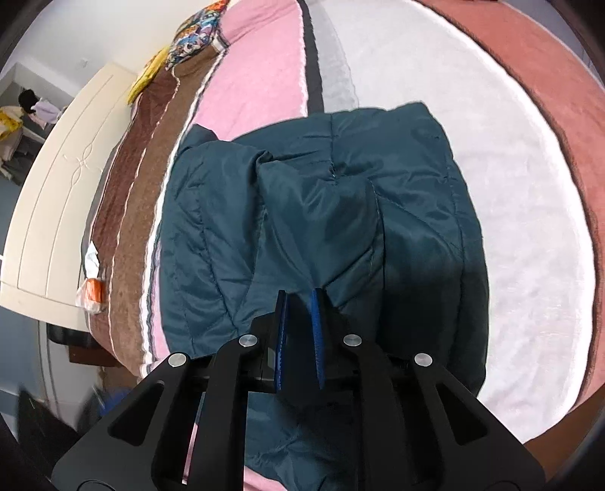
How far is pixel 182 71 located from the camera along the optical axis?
823 millimetres

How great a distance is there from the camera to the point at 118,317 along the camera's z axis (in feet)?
1.583

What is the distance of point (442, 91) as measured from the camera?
214mm

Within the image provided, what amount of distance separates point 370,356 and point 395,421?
0.087ft

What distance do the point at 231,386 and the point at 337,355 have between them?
1.42 inches

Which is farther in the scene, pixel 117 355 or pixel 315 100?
pixel 117 355

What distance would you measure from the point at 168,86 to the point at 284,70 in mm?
958

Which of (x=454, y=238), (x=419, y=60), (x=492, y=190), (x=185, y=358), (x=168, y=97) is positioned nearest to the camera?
(x=185, y=358)

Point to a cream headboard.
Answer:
[64, 181]

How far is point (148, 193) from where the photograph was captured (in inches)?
21.18

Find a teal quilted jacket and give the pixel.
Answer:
[340, 196]

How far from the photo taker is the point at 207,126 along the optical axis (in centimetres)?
46.3

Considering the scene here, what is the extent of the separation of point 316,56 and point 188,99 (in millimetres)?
539

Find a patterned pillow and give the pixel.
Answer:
[197,34]

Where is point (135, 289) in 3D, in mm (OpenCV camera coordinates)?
(-397, 118, 445)

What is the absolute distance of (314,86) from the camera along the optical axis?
32.6cm

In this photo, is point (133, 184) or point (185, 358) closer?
point (185, 358)

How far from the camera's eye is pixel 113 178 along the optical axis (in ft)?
2.587

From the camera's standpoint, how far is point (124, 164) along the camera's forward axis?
79.7 centimetres

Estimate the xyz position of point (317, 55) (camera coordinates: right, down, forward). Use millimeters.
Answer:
(36, -380, 359)
